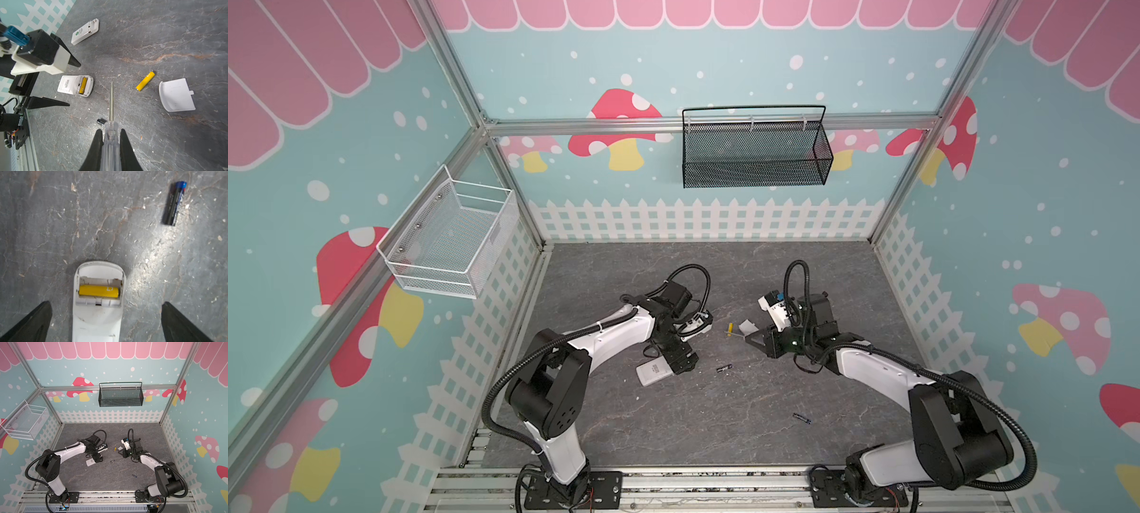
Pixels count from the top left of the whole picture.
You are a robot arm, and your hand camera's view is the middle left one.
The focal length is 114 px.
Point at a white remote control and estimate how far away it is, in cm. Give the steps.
Pixel: (97, 318)
Endpoints: (72, 304), (123, 305)
Span in pixels = √((123 - 72)² + (305 - 304)²) = 51 px
Actual span ≈ 5.5 cm
Depth = focal length × actual span / span in pixels = 114 × 5.5 / 51 = 12.3 cm
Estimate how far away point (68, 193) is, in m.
0.121
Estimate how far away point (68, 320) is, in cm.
14.4
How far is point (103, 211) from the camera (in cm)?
12.5
